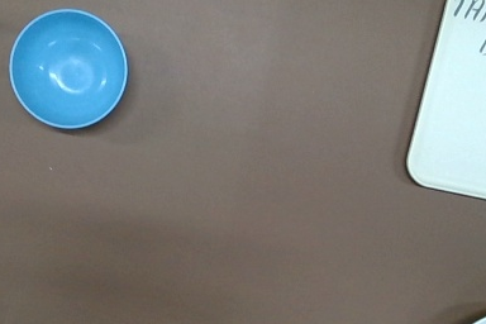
To get the bowl located at (67,55) more centred, should the arm rotate the camera a bit right?
no
Would turning the camera right reduce the error in centring the bowl located at (67,55)?
no
